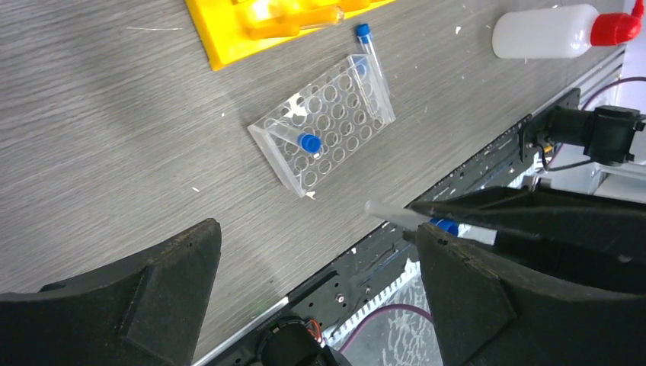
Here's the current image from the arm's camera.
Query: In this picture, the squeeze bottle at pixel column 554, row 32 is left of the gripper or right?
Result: right
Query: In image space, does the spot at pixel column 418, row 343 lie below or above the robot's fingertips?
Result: below
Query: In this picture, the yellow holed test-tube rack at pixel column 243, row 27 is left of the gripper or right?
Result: left
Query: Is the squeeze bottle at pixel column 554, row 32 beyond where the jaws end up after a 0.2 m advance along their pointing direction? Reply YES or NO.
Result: YES
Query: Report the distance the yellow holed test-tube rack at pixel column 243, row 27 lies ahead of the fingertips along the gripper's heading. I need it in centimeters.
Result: 17.7 cm
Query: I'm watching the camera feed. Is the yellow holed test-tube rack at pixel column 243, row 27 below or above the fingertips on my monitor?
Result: above
